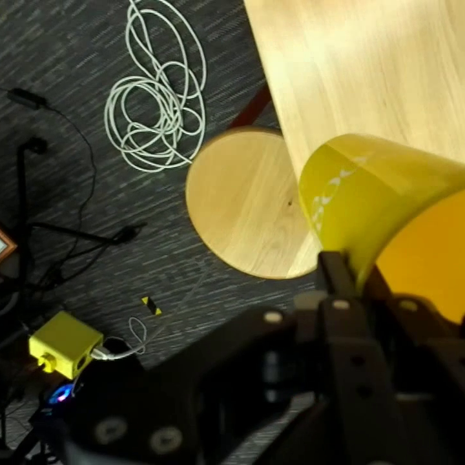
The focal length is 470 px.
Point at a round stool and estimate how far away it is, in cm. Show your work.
Location: (243, 199)
Edges: (222, 133), (269, 278)
Size in the image = sqrt((269 - 222)^2 + (278 - 133)^2) = 152 px
Real size: about 32.5 cm
Distance from the camera = focal length * real size / size in the image = 470 * 32.5 / 152 = 100.5 cm
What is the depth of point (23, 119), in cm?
189.3
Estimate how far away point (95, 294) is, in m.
2.274
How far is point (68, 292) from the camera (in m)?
2.333
